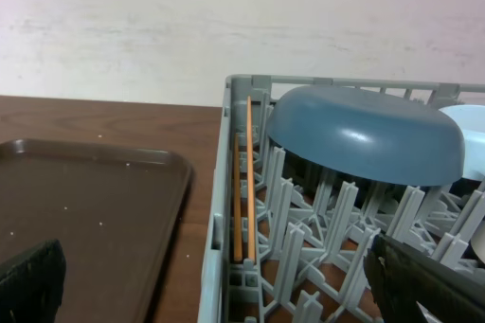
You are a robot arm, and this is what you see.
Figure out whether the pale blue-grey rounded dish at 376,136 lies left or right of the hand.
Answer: I'd say right.
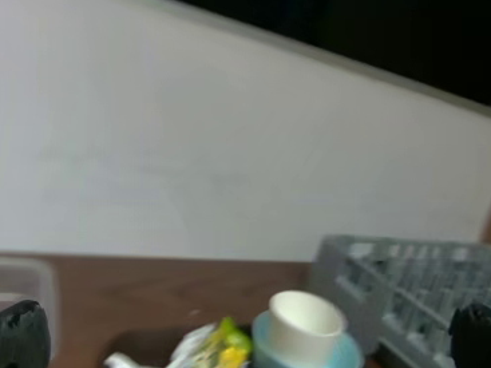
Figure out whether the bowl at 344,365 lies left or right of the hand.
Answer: I'd say right.
